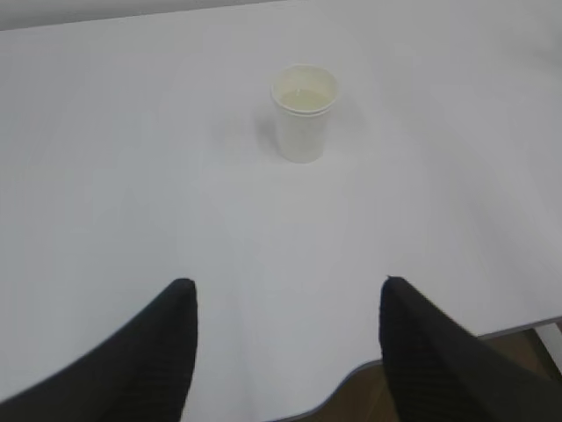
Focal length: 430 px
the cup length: 10.0 cm
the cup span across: 5.2 cm
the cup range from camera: 45.8 cm
